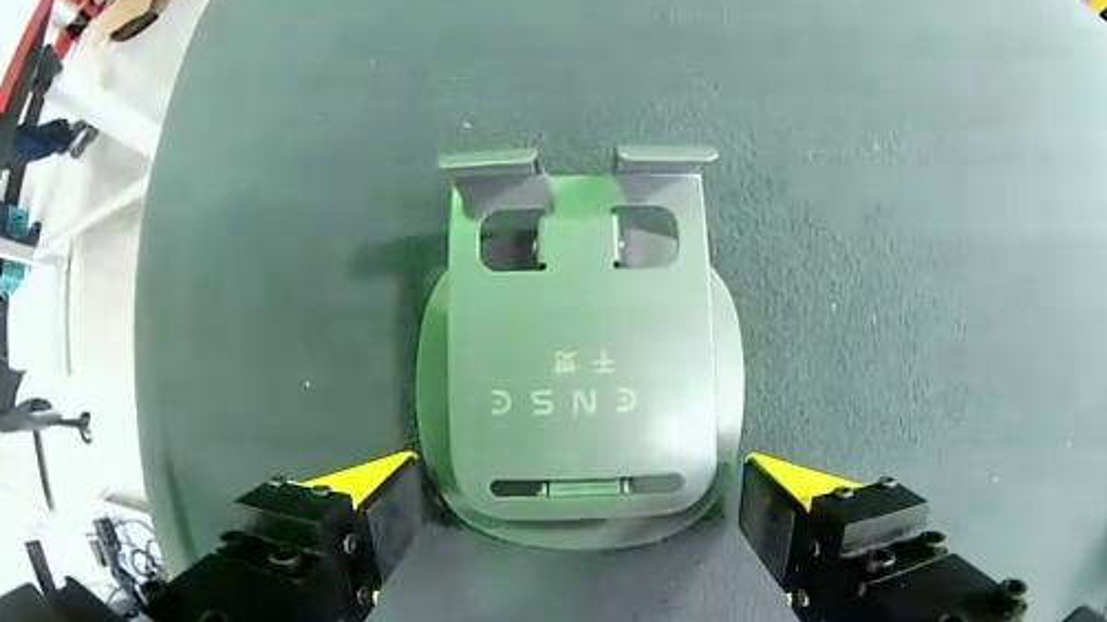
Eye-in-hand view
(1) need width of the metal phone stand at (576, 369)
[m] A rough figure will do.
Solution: 0.08 m
